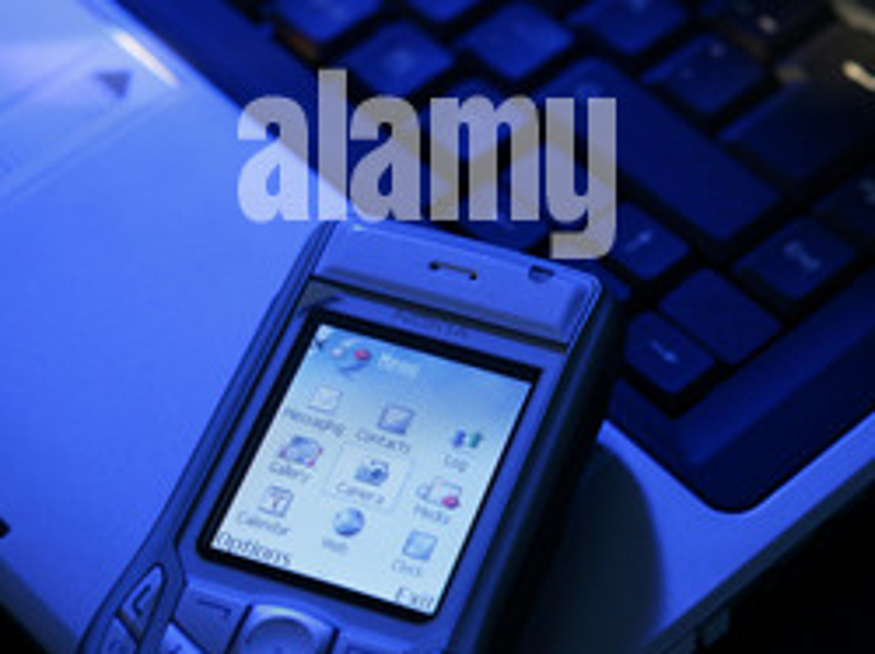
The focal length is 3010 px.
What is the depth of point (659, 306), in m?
0.465
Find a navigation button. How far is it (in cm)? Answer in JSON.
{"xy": [281, 652], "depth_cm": 42.3}
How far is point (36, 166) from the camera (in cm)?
48.9
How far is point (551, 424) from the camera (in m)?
0.435
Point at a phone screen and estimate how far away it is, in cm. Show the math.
Position in the image: (372, 466)
Opposite edges: (257, 564), (491, 365)
Size in pixels = √((491 − 257)² + (564 − 365)²) = 307 px
Physical size ≈ 4.5 cm
Distance = focal length × physical size / size in pixels = 3010 × 4.5 / 307 = 44.1 cm
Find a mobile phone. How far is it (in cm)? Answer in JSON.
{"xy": [344, 564], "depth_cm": 43.4}
